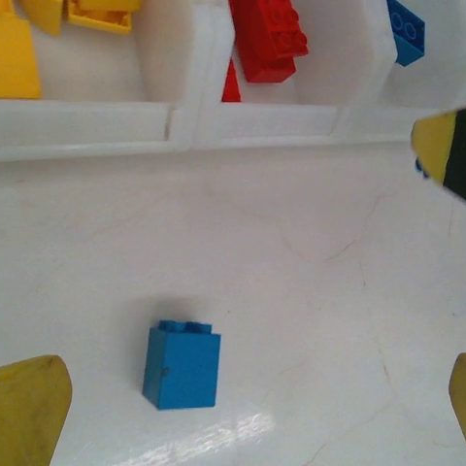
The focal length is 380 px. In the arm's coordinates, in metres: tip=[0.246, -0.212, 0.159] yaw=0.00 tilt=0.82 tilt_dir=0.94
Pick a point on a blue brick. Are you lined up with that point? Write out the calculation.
Blue brick: at (184, 349)
Spot straight below the gripper: (122, 335)
Gap right in the image ~ 0.025 m
Gap up in the image ~ -0.006 m
Image right, in the arm's axes = (cos(yaw), sin(yaw)) = (cos(0.00), sin(0.00)) = (1.000, 0.000)
Image up, in the arm's axes = (-sin(yaw), cos(yaw)) = (0.000, 1.000)
Move = gap right * image right + gap up * image up = 0.025 * (1.000, 0.000) + (-0.006) * (0.000, 1.000) = (0.025, -0.006) m
Goal = tip + move = (0.246, -0.212) + (0.025, -0.006) = (0.271, -0.218) m
Length of the move = sqrt(0.025**2 + (-0.006)**2) = 0.026 m
Lined up (within 0.02 m)? 0.026 >= 0.02, so no
